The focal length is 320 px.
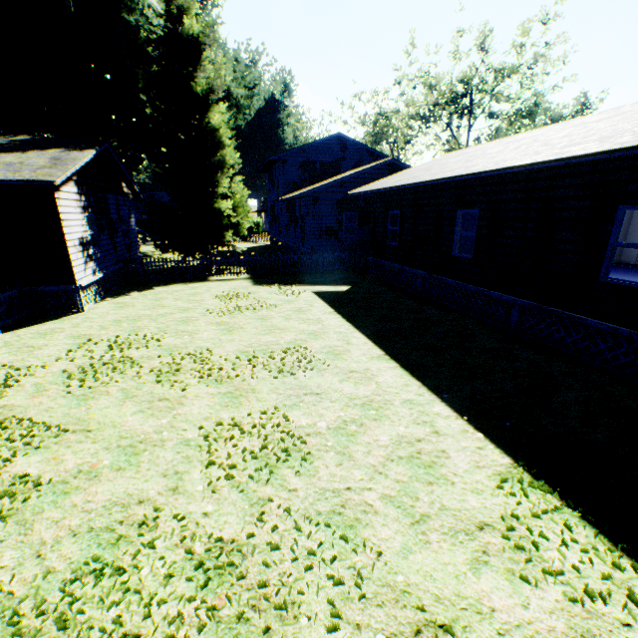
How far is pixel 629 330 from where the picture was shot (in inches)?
262

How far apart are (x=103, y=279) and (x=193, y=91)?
38.2 feet

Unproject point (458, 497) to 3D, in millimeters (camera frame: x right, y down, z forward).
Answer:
(1769, 2277, 4059)

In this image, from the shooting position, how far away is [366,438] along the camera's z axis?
5.16 m

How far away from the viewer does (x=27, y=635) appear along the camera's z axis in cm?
276

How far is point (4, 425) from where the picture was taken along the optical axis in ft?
18.2

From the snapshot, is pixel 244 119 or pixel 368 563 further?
pixel 244 119

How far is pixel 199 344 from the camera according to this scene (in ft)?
29.3

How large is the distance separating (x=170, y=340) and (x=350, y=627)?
818 centimetres

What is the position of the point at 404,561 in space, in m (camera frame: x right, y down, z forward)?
(0.89, 2.53, 3.32)

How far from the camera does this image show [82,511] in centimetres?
391

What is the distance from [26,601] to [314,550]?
8.99 feet

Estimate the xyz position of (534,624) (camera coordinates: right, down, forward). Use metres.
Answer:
(1.90, 2.69, 2.81)

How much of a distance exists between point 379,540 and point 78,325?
11378 millimetres

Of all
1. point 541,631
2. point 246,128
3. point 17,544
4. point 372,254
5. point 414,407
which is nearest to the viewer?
point 541,631

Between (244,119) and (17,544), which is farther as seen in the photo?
(244,119)

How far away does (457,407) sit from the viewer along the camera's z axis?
5.96 metres

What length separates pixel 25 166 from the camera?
10.3 metres

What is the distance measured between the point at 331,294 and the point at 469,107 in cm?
3692

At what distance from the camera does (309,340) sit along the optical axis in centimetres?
917

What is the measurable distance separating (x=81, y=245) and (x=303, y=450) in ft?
41.0

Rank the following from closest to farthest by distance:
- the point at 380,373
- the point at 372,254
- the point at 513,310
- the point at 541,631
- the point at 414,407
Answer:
the point at 541,631 < the point at 414,407 < the point at 380,373 < the point at 513,310 < the point at 372,254

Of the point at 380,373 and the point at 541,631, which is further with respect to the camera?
the point at 380,373
